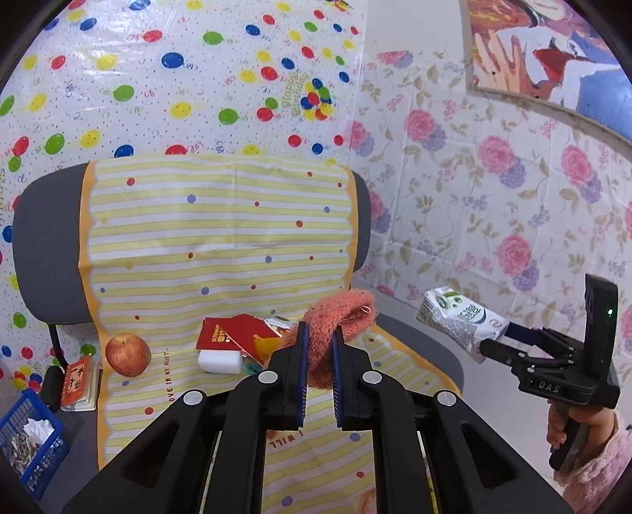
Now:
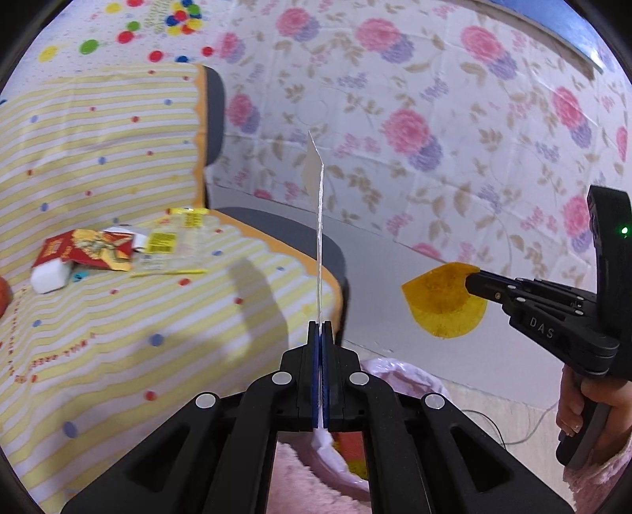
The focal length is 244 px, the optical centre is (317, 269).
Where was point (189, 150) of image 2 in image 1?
[343, 258]
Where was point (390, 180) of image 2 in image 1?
[497, 296]
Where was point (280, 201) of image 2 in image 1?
[401, 300]
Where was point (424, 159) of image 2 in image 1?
[525, 281]
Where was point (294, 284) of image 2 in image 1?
hidden
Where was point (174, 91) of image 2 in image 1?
[331, 198]
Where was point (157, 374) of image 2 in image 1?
[359, 460]
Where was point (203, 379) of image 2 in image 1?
hidden
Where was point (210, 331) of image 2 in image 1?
hidden
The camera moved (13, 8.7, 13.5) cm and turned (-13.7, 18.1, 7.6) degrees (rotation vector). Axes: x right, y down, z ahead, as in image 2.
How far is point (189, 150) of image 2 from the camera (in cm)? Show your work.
Match in image 1: (343, 258)
Lens distortion: too large to triangulate
Estimated depth ≈ 40.4 cm
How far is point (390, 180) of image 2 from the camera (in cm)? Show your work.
Match in image 1: (497, 296)
Lens distortion: too large to triangulate
Estimated depth ≈ 53.5 cm
